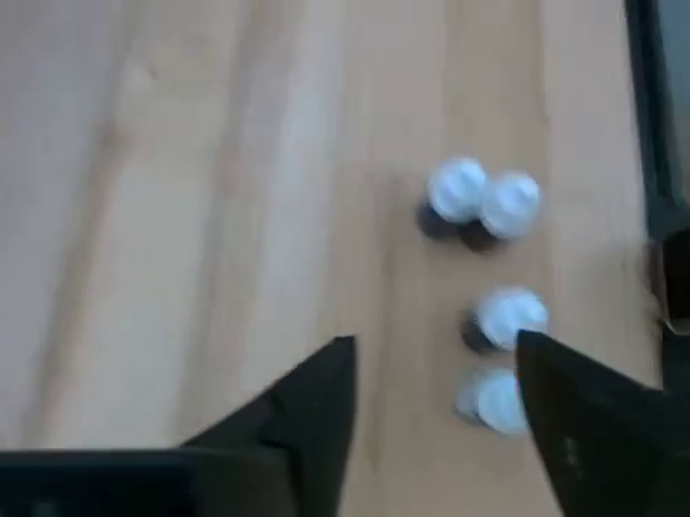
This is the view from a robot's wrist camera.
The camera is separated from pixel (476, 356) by 17.5 cm.
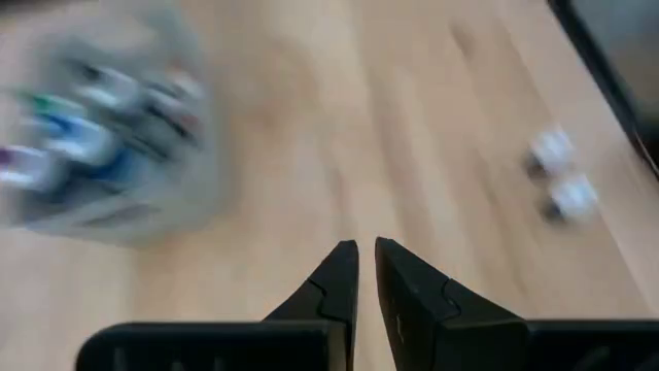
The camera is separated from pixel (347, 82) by 33.0 cm.
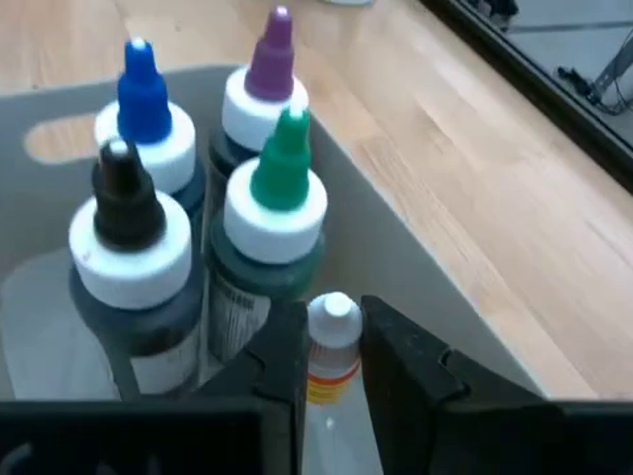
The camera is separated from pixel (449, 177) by 29.2 cm.
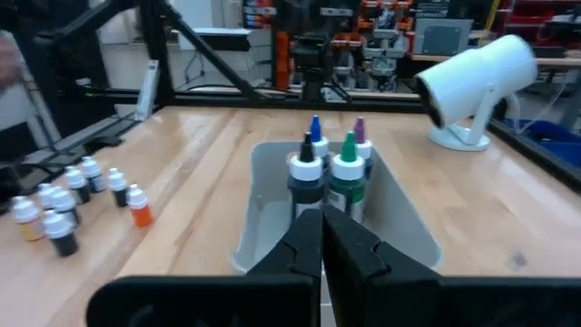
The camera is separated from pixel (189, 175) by 43.0 cm.
